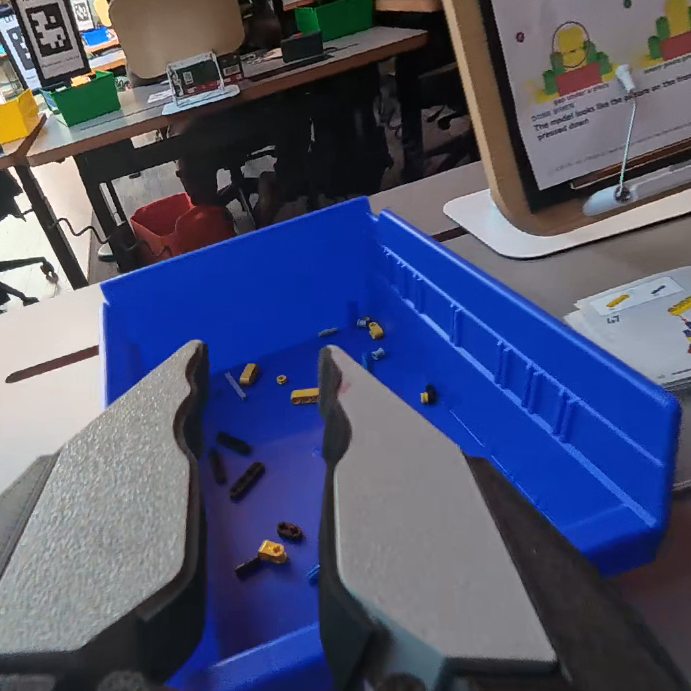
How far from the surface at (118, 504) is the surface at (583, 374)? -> About 8.6 in
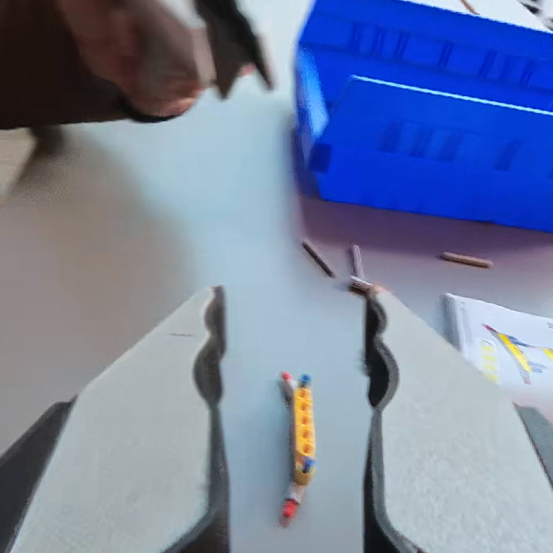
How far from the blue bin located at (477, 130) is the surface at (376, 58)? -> About 8.2 in
